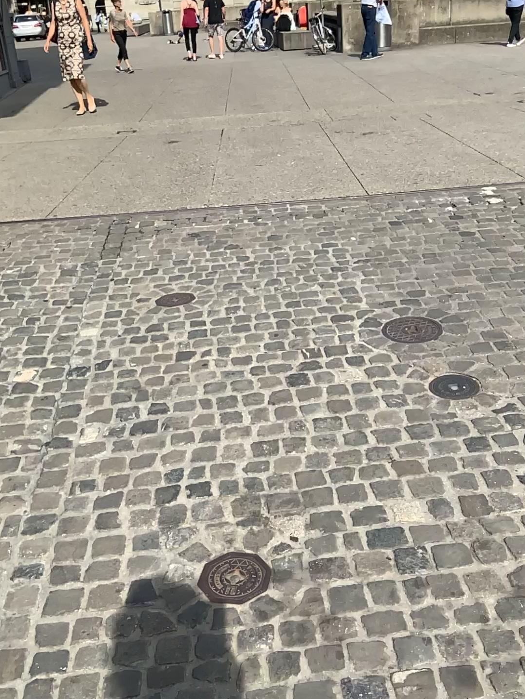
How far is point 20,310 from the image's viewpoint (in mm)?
3838

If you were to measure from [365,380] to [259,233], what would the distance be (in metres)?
1.89

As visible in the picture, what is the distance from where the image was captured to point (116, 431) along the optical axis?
9.24 feet

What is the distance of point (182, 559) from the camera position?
86.5 inches

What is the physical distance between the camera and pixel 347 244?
14.3ft

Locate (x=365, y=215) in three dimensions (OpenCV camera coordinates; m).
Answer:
(0.63, -0.82, 4.78)

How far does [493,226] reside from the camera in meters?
4.39

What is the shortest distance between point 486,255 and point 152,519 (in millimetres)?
2445

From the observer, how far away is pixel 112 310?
379 cm

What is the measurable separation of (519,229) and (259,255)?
1449 mm

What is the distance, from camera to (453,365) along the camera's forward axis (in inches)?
120

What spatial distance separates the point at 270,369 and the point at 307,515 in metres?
0.93

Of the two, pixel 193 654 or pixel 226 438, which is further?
pixel 226 438

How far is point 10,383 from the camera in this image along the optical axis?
126 inches

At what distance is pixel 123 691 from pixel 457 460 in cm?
124

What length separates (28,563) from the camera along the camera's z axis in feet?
7.30

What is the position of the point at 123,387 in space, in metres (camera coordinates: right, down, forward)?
(-0.55, 0.15, 3.11)

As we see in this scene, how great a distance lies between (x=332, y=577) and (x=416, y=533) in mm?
292

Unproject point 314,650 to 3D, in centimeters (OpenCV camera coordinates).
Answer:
(12, 72, 185)
